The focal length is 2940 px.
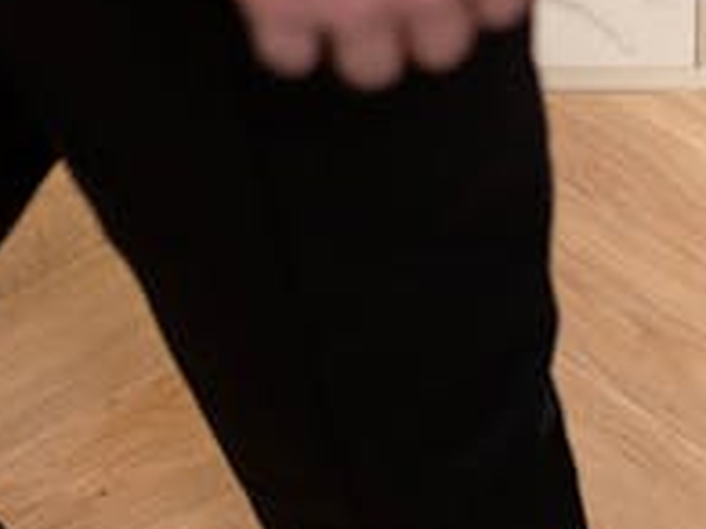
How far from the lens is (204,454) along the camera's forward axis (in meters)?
1.37

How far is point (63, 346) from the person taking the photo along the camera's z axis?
4.67 ft

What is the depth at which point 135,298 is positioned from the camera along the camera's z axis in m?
1.44

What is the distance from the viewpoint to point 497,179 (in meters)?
0.84

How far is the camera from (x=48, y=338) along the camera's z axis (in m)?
1.43

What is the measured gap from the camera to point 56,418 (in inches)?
55.0

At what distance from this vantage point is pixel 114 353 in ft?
4.64

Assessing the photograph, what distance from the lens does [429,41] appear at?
2.18 ft

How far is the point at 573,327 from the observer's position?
140cm

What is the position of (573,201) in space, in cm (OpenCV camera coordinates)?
(11, -3, 145)
